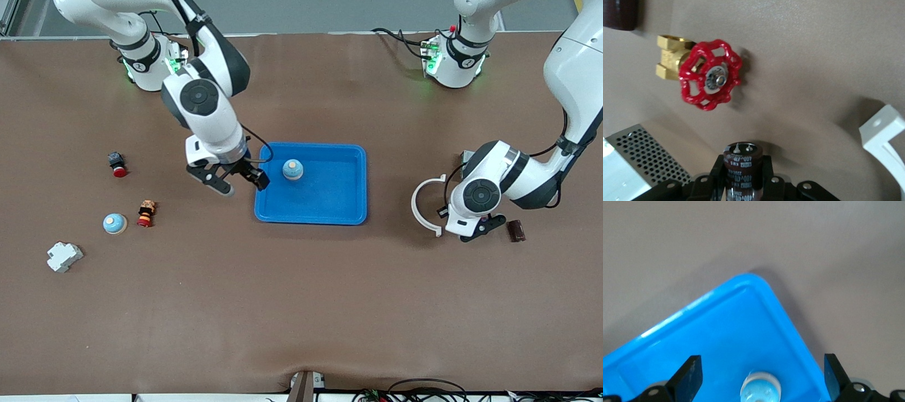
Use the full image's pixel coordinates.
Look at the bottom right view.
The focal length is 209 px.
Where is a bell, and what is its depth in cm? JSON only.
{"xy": [759, 392], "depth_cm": 30.5}
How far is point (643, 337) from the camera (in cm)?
29.9
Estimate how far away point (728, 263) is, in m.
0.313
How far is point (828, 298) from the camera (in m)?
0.309
